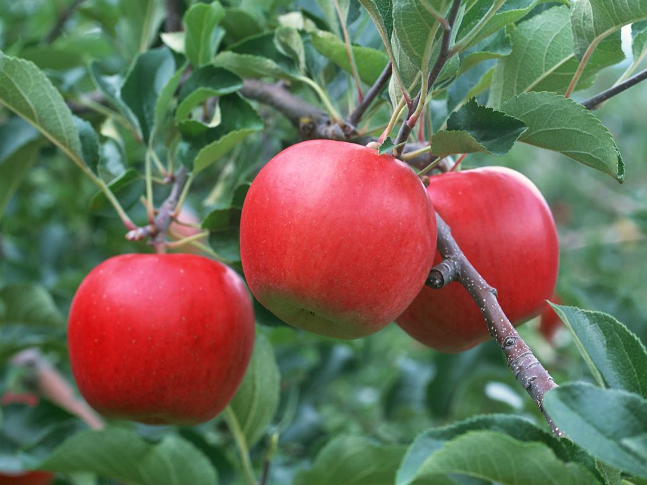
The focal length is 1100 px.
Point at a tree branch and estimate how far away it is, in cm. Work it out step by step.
Pixel: (493, 318)
Edges: (436, 213), (563, 434)
Apparent size = √((563 − 436)² + (434 − 213)²) = 255 px
Real size ≈ 10.2 cm
Depth = focal length × real size ÷ apparent size = 1100 × 10.2 ÷ 255 = 44.0 cm
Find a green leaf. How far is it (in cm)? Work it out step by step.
Pixel: (546, 58)
Edges: (495, 74), (619, 35)
Apparent size = √((619 − 495)² + (74 − 35)²) = 130 px
Real size ≈ 6.2 cm
Depth = focal length × real size ÷ apparent size = 1100 × 6.2 ÷ 130 = 52.5 cm
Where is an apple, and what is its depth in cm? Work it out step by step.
Pixel: (337, 237)
Edges: (273, 159), (399, 312)
Apparent size = √((399 − 273)² + (312 − 159)²) = 198 px
Real size ≈ 7.9 cm
Depth = focal length × real size ÷ apparent size = 1100 × 7.9 ÷ 198 = 43.9 cm
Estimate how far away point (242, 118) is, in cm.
56.7
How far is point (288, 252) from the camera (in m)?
0.433
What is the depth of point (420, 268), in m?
0.443
